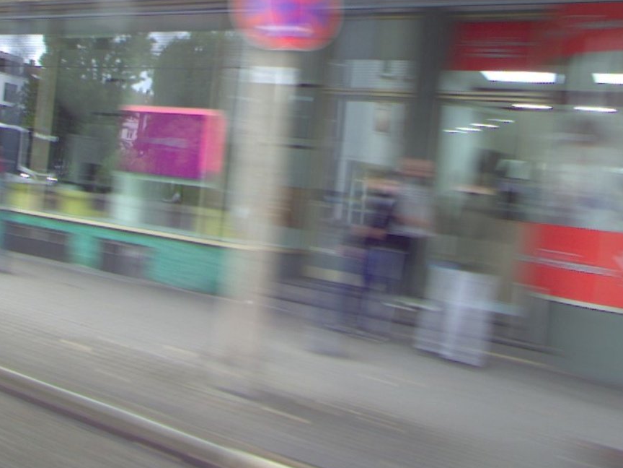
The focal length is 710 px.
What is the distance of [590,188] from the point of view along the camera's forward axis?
24.3 feet

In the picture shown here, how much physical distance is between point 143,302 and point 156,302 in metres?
0.20

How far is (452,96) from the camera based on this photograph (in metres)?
8.72

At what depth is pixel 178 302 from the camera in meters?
8.18

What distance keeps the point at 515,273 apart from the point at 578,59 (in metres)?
2.77

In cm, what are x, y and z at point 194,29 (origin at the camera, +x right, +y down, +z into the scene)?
(-182, -305, 1079)

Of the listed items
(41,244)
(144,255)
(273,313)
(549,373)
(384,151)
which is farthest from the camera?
(384,151)

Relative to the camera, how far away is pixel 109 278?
360 inches

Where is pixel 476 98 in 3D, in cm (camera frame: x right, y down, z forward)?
(191, -154, 862)

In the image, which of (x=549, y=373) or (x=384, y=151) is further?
(x=384, y=151)

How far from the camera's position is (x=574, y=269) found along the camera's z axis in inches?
292

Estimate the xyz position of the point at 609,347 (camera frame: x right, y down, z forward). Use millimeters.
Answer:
(2769, 1011, 7188)

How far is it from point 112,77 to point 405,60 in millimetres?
5741

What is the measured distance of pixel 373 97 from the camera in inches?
359

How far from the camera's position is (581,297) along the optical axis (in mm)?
7366

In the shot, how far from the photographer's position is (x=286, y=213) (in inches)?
440

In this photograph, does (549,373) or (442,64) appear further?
(442,64)

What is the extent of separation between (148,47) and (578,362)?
23.3 ft

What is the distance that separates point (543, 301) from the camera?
768cm

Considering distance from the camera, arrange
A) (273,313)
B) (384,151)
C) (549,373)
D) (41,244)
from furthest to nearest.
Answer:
(384,151)
(41,244)
(273,313)
(549,373)

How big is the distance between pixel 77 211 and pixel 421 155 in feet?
17.2

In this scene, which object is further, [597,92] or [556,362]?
[597,92]

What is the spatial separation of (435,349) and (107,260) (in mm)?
4803
